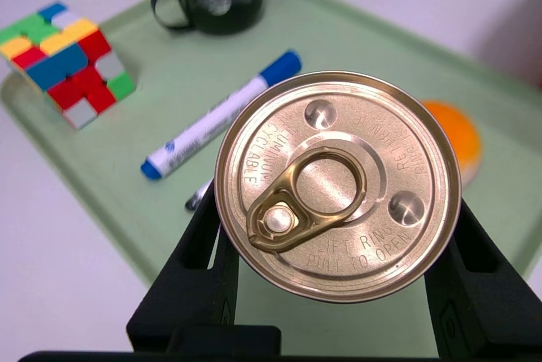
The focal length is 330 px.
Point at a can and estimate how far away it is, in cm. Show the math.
Position in the image: (337, 189)
Edge pixels: (221, 147), (454, 225)
Size in the image = √((454 − 221)² + (225 − 147)²) = 246 px
True size ≈ 7.2 cm
Depth = focal length × true size ÷ size in the image = 330 × 7.2 ÷ 246 = 9.7 cm
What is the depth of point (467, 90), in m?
0.257
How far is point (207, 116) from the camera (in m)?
0.230
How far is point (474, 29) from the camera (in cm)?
30.4
